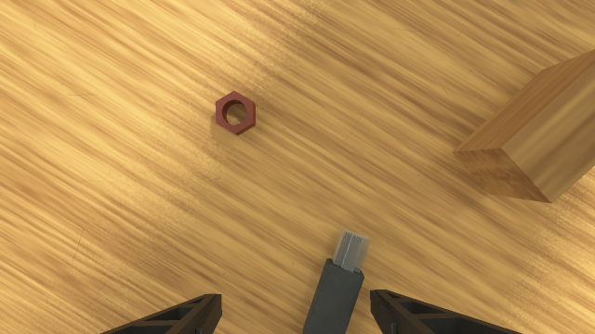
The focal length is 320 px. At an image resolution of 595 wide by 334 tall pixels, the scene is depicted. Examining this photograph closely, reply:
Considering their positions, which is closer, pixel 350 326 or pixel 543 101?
pixel 543 101

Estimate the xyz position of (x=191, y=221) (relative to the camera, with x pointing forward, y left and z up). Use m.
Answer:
(0.145, 0.048, -0.025)

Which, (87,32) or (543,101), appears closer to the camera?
(543,101)

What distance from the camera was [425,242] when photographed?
144 mm

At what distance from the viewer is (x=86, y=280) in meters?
0.14

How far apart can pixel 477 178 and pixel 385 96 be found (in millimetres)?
55

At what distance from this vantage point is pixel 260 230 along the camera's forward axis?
0.14 metres

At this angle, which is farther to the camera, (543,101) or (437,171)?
(437,171)

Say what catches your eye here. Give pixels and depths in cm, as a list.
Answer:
- block (538,135): 10.8 cm
- nut (225,106): 13.8 cm
- plug (338,287): 13.3 cm

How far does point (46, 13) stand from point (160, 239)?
0.378 feet

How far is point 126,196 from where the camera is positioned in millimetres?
145

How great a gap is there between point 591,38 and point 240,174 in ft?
0.56

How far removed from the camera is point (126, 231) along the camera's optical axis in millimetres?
145

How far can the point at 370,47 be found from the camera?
0.14m

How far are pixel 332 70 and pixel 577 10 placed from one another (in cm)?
11.3

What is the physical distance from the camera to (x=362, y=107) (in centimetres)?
14.4

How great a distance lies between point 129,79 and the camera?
0.14 m

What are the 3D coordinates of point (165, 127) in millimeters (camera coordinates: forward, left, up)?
(145, 60, 18)
